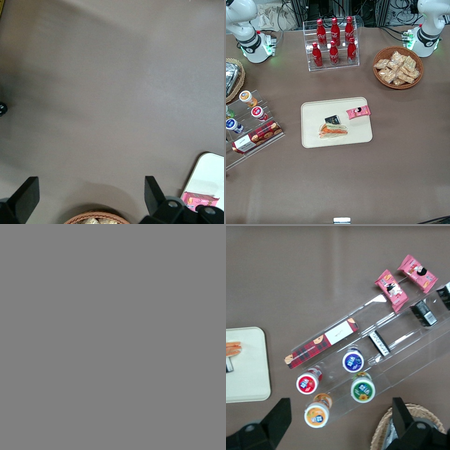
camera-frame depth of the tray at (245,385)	27 inches
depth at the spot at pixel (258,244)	26 inches
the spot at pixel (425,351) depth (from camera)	24 inches
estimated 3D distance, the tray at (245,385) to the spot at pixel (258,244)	20 inches
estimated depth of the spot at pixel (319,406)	17 inches
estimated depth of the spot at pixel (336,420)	26 inches
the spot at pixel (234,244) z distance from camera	26 inches
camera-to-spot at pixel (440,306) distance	23 inches
